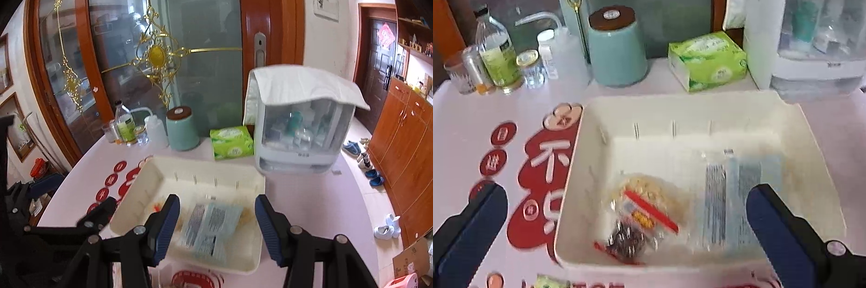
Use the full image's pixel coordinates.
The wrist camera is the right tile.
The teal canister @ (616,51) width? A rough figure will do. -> Somewhere near 4 inches.
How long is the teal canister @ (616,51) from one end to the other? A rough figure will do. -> My estimate is 6 inches.
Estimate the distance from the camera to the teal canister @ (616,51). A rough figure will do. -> Roughly 20 inches.
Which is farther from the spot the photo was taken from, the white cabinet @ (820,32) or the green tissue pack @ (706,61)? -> The green tissue pack is further.
